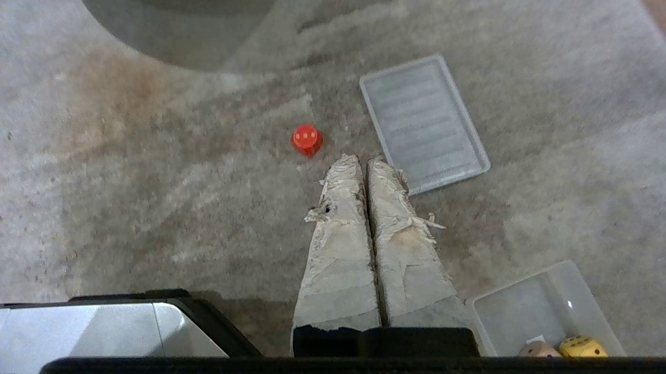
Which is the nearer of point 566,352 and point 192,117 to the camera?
point 566,352

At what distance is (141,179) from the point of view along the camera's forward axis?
0.697 metres

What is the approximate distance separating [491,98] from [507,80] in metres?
0.056

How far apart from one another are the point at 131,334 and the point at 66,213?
0.471m

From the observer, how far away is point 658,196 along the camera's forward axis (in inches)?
23.69

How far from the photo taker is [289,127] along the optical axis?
27.45 inches

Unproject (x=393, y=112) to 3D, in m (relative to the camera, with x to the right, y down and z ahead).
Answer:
(0.124, -0.158, 0.682)

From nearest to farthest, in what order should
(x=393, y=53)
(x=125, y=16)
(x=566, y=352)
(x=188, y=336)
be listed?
(x=188, y=336), (x=566, y=352), (x=393, y=53), (x=125, y=16)

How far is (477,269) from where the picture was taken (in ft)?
1.960

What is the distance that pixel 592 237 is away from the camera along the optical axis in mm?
593

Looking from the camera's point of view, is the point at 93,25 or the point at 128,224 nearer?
the point at 128,224

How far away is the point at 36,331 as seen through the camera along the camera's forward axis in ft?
1.267

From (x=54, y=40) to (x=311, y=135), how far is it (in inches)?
27.96

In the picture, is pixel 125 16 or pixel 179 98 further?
pixel 125 16

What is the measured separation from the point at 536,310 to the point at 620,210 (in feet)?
0.810

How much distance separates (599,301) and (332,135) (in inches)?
22.23

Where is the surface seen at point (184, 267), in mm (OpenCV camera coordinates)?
(-285, 152, 644)

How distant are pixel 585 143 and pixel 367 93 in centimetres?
43.5

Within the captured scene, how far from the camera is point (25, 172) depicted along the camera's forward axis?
72.5 centimetres

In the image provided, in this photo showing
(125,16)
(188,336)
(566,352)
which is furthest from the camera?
(125,16)

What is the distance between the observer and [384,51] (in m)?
0.722

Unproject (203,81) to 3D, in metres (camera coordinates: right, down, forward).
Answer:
(-0.288, -0.242, 0.743)

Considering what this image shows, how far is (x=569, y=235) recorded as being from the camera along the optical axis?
1.961ft
